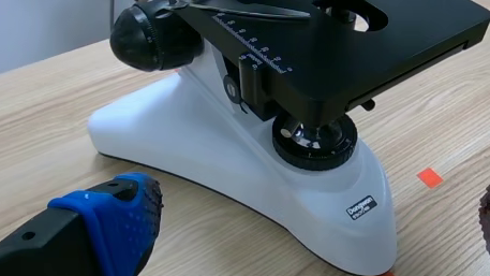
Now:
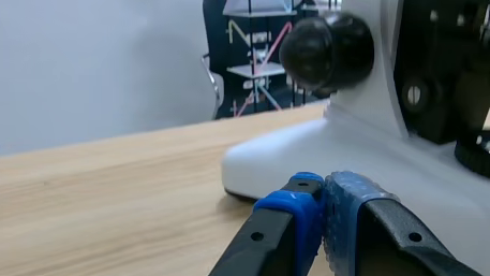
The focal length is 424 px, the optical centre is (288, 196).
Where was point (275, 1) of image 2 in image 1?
out of view
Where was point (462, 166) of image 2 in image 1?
[273, 149]
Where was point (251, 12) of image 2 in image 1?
out of view
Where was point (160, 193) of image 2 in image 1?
[40, 153]
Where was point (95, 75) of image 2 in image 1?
out of view
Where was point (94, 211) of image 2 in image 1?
out of view
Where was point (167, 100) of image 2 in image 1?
out of view
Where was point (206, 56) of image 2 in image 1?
out of view
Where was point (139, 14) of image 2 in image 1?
out of view
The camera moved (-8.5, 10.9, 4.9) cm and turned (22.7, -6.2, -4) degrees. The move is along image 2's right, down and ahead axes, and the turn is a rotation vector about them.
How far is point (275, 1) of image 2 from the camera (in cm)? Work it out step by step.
In image 1: out of view, so can't triangulate
Depth ≈ 121.5 cm
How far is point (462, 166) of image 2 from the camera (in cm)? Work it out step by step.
In image 1: (273, 149)
Lens distortion: small
Corrected for the turn = (273, 149) rotated by (-22.7, 6.2, 4) degrees = (317, 321)
Parallax in y = 321 − 166 = 155 px
Pixels from centre = 321 − 196 = 125 px
Depth = (focal length × move down − pixels from centre × move ahead) ÷ parallax = (424 × 10.9 − 125 × 4.9) ÷ 155 = (4621.6 − 612.5) ÷ 155 = 4009.1 ÷ 155 = 25.9 cm
